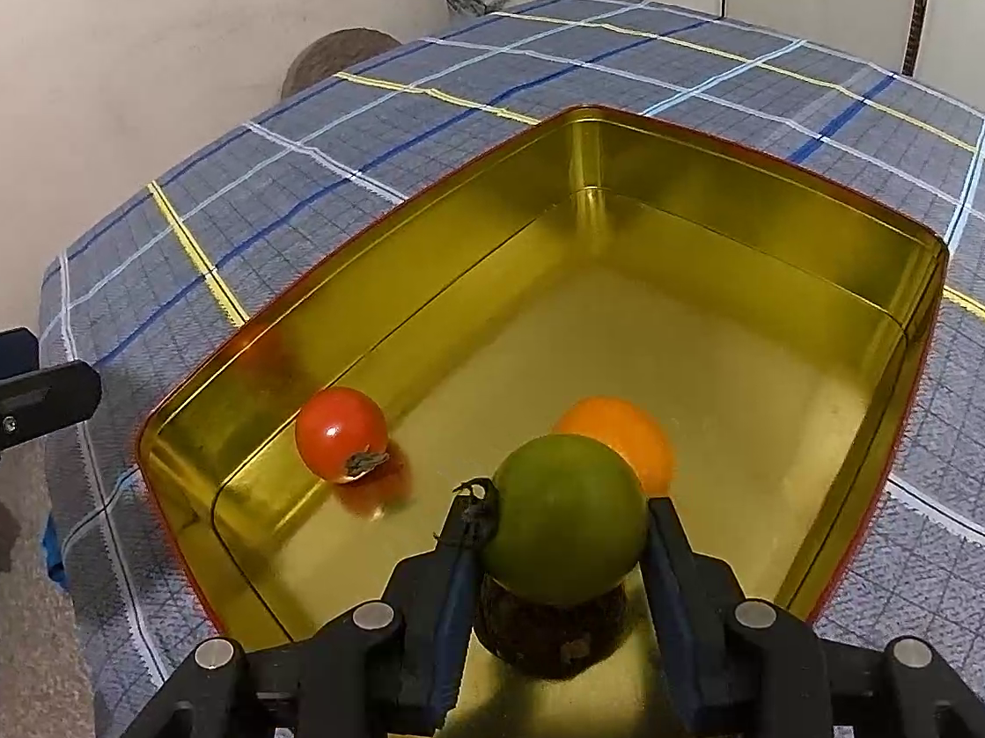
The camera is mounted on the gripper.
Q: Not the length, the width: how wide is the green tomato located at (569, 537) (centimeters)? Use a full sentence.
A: The green tomato located at (569, 537) has a width of 2.9 cm.
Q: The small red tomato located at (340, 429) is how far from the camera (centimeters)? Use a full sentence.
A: The small red tomato located at (340, 429) has a depth from the camera of 15.6 cm.
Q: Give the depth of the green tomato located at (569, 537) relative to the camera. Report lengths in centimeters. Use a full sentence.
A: Measured from the camera, the green tomato located at (569, 537) is 9.6 cm away.
